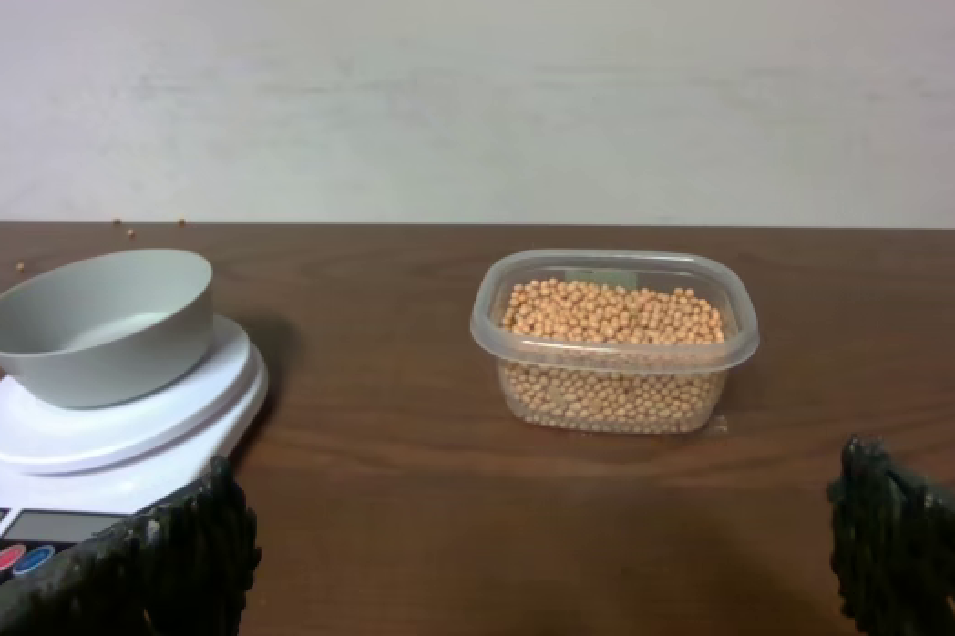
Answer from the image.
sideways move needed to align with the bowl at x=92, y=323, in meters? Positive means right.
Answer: -0.285
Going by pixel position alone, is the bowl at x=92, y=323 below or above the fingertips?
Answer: above
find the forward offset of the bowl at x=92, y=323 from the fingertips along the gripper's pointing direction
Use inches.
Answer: 10.5
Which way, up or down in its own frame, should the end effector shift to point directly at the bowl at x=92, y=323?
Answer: down
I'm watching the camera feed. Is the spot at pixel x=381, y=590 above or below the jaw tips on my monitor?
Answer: below
